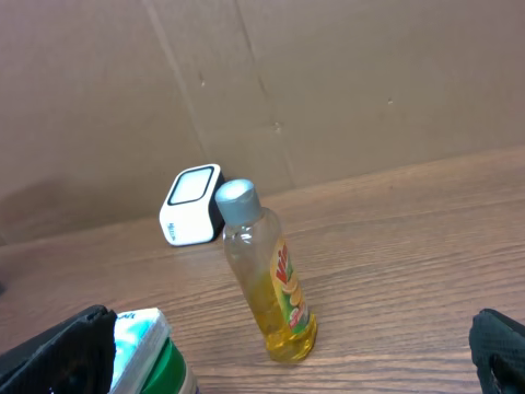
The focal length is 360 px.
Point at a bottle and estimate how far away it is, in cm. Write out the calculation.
Position in the image: (269, 273)
Edge pixels: (238, 280), (291, 261)
Size in the image = √((291 - 238)² + (280 - 261)²) = 56 px
Physical size ≈ 4.6 cm
Depth = focal length × physical size / size in the image = 360 × 4.6 / 56 = 29.6 cm
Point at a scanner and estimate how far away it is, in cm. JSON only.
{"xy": [191, 205], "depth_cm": 55.1}
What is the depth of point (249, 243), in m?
0.272
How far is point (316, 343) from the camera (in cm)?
32.5
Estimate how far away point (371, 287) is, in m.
0.370
